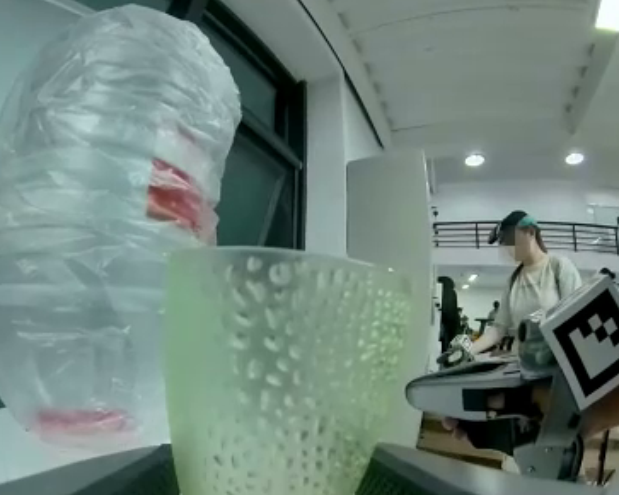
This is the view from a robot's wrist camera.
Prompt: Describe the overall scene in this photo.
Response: A wrist-mounted or hand-held camera looks out over a gripper in a bright indoor space with white walls and ceiling lights. A translucent green cup is in front, with a clear plastic-wrapped item on the left beside a dark-framed window. On the right, a person in a cap stands near some equipment, with a black-railed balcony behind.

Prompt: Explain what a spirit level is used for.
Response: A spirit level is used to check whether a surface is perfectly horizontal or vertical.

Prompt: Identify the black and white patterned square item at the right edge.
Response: It is a fiducial marker, a printed tag of the kind cameras use for tracking.

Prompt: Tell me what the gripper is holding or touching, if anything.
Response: The gripper appears to be holding a translucent pale green cup with a dimpled surface between its dark fingers.

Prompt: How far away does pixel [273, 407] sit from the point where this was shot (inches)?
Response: About 2.4 inches.

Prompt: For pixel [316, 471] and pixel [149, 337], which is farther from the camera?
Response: Pixel [149, 337].

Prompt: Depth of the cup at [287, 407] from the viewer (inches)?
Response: About 2.4 inches.

